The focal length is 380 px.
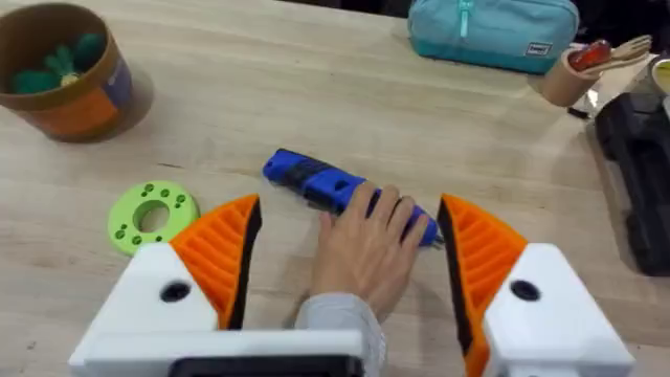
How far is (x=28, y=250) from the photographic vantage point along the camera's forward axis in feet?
1.401

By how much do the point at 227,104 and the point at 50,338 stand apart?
0.327 metres

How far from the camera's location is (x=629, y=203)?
20.81 inches

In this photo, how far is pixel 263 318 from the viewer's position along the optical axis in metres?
0.449

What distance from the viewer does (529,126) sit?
53.1 centimetres

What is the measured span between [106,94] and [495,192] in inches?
19.08

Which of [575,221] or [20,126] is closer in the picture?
[20,126]

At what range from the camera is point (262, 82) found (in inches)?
19.43

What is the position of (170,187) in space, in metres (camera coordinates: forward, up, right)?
(0.438, -0.005, -0.194)

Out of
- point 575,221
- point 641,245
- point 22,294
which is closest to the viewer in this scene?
point 22,294

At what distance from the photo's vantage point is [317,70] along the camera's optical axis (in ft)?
1.660

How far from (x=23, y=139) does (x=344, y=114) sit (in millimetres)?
381

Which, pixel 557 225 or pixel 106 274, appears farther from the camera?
pixel 557 225

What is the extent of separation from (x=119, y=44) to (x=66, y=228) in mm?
233

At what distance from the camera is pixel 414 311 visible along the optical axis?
0.474m

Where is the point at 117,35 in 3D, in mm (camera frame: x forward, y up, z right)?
(481, 187, -279)

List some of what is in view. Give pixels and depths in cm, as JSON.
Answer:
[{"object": "teal zipped pouch", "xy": [492, 29], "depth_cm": 49.9}, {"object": "small tan cup", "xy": [583, 71], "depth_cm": 49.5}]

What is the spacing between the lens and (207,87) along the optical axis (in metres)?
0.483
